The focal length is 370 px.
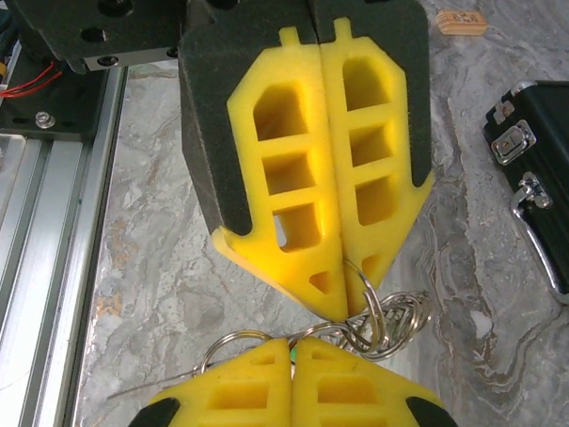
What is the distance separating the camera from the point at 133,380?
0.23 m

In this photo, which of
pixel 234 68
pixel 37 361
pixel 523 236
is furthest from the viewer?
pixel 523 236

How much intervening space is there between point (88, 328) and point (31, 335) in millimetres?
33

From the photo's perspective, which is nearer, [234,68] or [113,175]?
[234,68]

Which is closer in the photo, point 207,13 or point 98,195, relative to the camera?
point 207,13

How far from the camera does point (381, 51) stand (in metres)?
0.08

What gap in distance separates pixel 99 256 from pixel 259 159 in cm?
23.1

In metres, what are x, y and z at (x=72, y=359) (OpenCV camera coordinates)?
(-0.133, 0.092, 0.229)

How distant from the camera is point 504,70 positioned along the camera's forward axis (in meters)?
0.46

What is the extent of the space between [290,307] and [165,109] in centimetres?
20.5

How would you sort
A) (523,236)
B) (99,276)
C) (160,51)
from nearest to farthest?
(160,51), (99,276), (523,236)

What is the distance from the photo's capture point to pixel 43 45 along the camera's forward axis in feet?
0.98

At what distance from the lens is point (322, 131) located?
0.07 meters

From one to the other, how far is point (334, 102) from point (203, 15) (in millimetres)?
29

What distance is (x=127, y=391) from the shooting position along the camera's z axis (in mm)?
225

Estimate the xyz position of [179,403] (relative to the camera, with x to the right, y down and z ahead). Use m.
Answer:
(-0.018, 0.033, 0.063)

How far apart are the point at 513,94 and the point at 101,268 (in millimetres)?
385

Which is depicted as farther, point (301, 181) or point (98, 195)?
point (98, 195)

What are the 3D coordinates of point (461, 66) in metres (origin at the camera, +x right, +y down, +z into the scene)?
(0.215, -0.179, 0.442)

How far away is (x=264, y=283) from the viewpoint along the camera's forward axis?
0.895ft

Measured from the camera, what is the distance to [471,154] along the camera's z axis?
376 mm

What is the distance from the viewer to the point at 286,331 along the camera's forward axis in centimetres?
26.0
